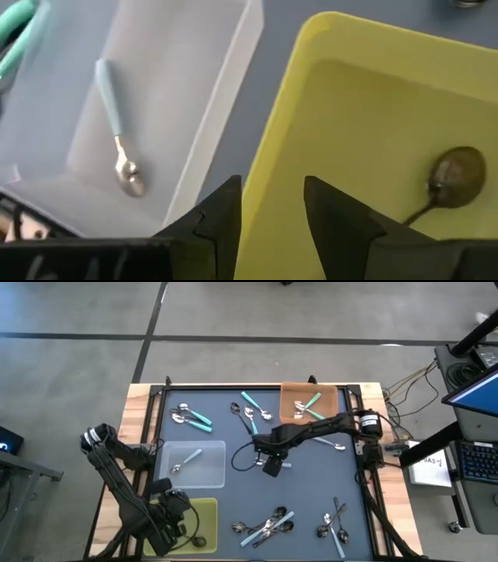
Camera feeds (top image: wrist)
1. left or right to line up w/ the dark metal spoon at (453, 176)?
right
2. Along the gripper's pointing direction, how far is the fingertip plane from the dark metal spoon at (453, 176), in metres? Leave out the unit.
0.082
